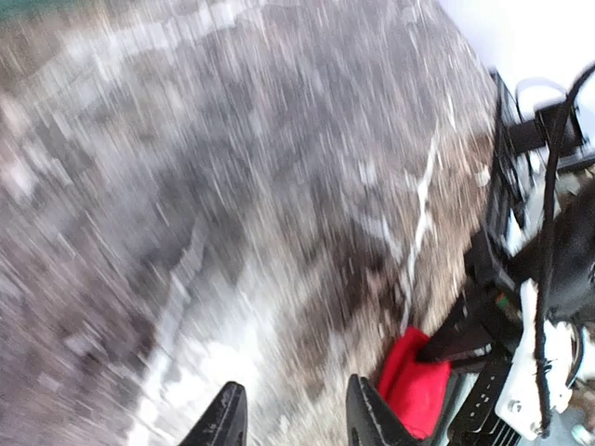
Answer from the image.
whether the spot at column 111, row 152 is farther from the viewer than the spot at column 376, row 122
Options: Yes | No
No
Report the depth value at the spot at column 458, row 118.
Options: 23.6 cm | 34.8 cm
34.8 cm
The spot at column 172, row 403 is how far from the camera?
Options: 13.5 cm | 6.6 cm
13.5 cm
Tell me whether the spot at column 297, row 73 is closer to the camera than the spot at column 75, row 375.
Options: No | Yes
No
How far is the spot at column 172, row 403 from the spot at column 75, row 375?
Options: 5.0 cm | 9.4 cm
5.0 cm
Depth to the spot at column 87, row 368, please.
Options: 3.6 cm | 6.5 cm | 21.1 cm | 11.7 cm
11.7 cm
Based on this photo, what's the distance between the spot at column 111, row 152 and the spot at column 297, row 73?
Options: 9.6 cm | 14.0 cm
14.0 cm
